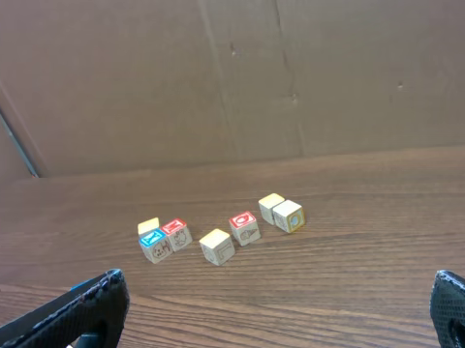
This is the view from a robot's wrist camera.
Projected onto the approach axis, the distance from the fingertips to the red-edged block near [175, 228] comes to 29.6 centimeters.
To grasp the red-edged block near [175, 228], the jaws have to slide left.
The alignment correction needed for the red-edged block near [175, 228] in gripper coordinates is 14.5 centimeters left and 18.4 centimeters down.
